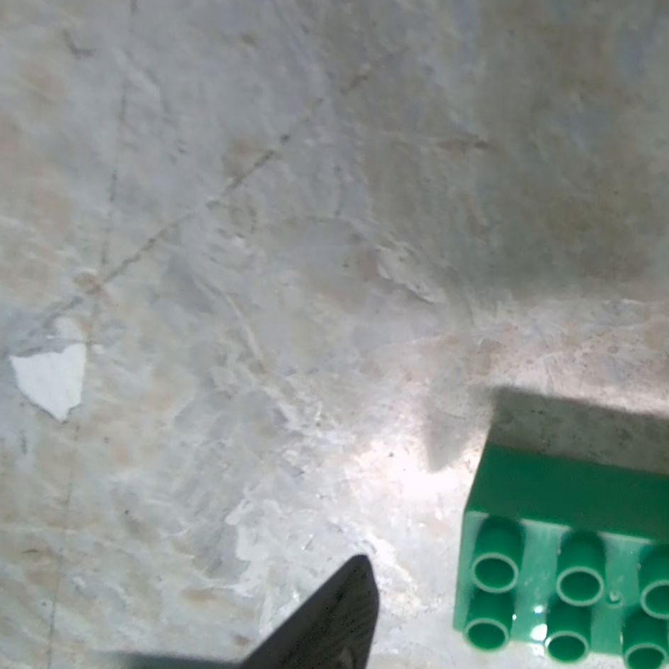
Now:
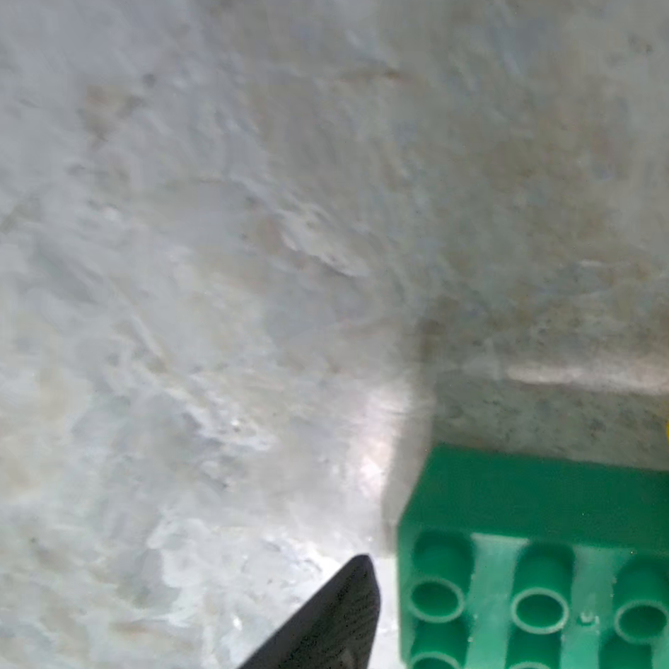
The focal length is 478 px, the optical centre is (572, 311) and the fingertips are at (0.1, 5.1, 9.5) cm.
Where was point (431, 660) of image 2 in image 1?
[485, 625]
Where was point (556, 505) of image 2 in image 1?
[592, 500]
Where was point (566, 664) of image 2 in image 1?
[594, 635]
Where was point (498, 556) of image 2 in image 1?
[545, 540]
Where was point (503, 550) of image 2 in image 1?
[549, 535]
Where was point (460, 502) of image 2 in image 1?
[513, 494]
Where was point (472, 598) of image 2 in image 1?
[522, 575]
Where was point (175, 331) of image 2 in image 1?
[277, 339]
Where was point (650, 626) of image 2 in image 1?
out of view
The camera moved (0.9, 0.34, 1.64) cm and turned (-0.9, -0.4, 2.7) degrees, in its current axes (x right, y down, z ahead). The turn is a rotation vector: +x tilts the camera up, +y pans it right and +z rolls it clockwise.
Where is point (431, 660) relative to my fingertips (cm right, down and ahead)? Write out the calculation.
Match in image 1: (485, 625)
Lens distortion: small
With the camera's turn undone = (485, 625) rotated by (0.9, 0.4, -2.7) degrees = (504, 618)
Disparity in x = 504 - 431 = 73 px
Pixels from centre = 504 - 572 = -68 px
Depth = (focal length × move right - pixels from centre × move ahead) / disparity = (478 × 0.9 - (-68) × 1.64) / 73 = (430.2 - (-111.52)) / 73 = 541.72 / 73 = 7.4 cm
Right of the camera ≈ -2.2 cm
Down from the camera ≈ 5.1 cm
Offset = (right, down, depth) - fingertips = (-2.2, 5.1, 7.4) - (0.1, 5.1, 9.5) = (-2.3, 0.0, -2.1) cm
Between the fingers? maybe
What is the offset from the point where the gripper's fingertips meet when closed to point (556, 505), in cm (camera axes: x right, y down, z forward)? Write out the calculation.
Match in image 1: (592, 500)
Lens distortion: small
With the camera's turn undone = (592, 500) rotated by (0.9, 0.4, -2.7) degrees = (604, 490)
Disparity in x = 604 - 556 = 48 px
Pixels from centre = 604 - 572 = 32 px
Depth = (focal length × move right - pixels from centre × move ahead) / disparity = (478 × 0.9 - 32 × 1.64) / 48 = (430.2 - 52.48) / 48 = 377.72 / 48 = 7.9 cm
Right of the camera ≈ -0.3 cm
Down from the camera ≈ 3.0 cm
Offset = (right, down, depth) - fingertips = (-0.3, 3.0, 7.9) - (0.1, 5.1, 9.5) = (-0.4, -2.1, -1.6) cm
Between the fingers? no
